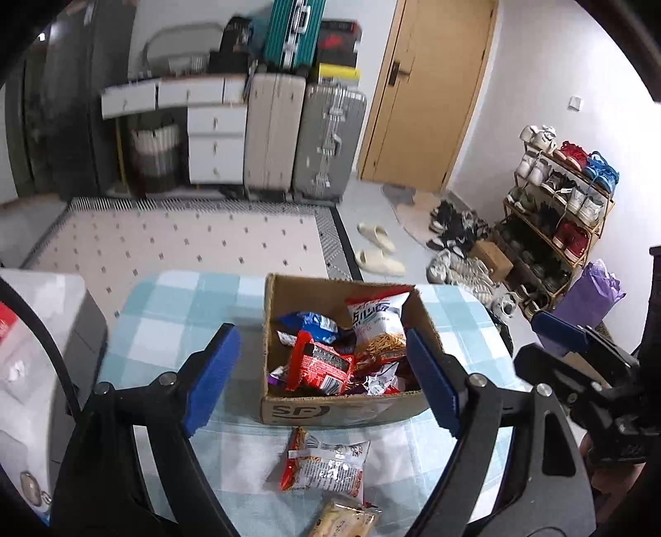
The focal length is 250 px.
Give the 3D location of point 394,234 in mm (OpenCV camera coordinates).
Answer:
(522, -206, 1884)

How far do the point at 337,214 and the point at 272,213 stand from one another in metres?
0.501

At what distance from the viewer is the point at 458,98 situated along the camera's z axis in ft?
6.816

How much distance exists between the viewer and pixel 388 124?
2242 millimetres

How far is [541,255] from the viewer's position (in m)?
1.459

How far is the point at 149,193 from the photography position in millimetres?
1649

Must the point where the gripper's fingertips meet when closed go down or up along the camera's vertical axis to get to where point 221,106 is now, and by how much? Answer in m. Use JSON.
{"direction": "up", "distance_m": 1.068}

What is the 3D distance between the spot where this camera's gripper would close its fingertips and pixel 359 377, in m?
0.230

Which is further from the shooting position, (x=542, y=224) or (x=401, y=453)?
(x=542, y=224)

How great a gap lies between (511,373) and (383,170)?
2.516 meters

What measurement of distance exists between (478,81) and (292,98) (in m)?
2.197

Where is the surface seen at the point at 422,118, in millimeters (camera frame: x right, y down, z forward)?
(1014, -1499, 2231)

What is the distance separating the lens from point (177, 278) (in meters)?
0.453

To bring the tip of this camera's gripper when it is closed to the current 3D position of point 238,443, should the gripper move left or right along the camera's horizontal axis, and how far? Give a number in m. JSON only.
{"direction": "left", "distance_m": 0.116}

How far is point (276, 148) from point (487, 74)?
271.1 centimetres

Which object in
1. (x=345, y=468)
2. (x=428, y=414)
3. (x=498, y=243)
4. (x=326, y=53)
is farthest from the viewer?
(x=498, y=243)

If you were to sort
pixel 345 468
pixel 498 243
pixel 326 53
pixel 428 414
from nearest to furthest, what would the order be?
pixel 345 468
pixel 428 414
pixel 326 53
pixel 498 243

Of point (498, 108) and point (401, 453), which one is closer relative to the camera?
point (401, 453)

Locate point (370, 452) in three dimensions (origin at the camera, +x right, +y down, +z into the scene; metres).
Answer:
(0.067, 0.284, 0.298)

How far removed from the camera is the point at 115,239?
4.183 feet

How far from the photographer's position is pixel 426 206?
2502mm

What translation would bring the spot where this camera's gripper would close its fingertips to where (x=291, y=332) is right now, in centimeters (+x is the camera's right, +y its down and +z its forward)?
(-5.0, 7.1, 24.1)

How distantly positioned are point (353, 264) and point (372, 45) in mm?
1983

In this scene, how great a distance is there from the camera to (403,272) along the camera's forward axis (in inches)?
60.05

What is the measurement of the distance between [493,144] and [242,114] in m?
2.589

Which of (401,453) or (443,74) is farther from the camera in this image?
(443,74)

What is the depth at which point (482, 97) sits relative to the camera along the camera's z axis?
7.024 feet
